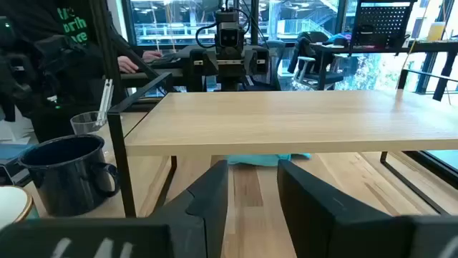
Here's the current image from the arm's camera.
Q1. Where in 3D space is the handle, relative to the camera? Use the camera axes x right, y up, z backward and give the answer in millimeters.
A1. -180, -55, -332

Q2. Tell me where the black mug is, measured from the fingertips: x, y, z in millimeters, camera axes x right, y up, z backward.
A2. -225, -27, -187

